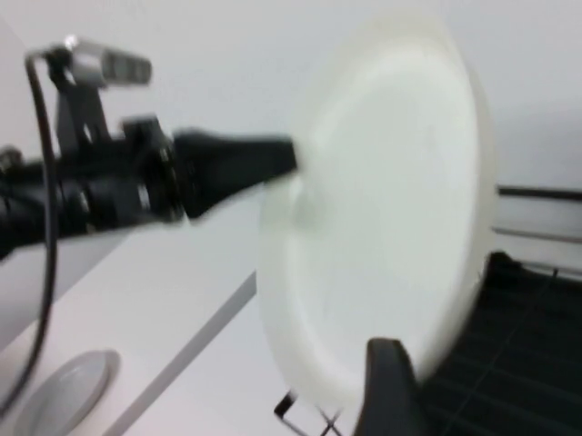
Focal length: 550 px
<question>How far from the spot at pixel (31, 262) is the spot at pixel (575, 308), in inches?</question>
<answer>Close to 36.5 in.</answer>
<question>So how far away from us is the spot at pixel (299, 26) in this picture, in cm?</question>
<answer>67.4 cm, roughly.</answer>
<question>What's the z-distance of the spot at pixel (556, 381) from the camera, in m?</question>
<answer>Roughly 0.437 m.</answer>
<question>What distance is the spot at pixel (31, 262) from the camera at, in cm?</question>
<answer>104.6 cm or so.</answer>
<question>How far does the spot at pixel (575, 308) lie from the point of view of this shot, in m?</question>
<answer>Looks like 0.470 m.</answer>
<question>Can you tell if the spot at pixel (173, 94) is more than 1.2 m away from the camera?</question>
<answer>no</answer>
